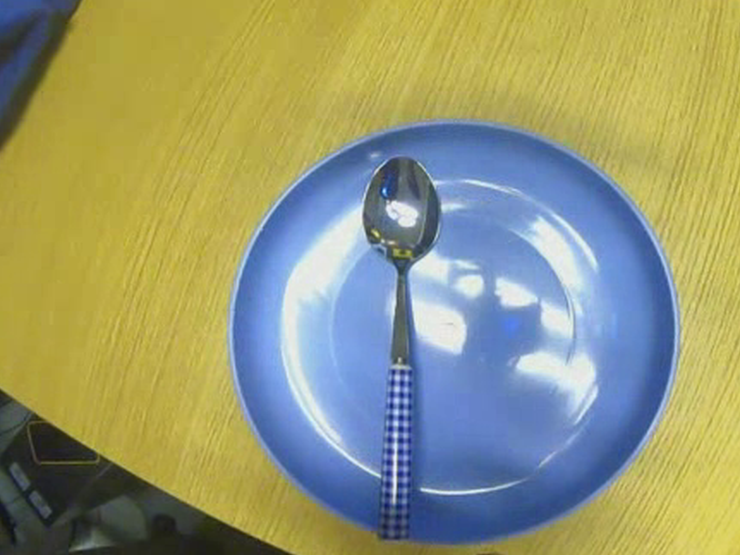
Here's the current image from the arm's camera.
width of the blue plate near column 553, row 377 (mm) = 199
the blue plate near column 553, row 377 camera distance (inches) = 10.0
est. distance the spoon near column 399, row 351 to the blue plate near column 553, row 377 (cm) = 7.2
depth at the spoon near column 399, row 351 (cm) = 25.1
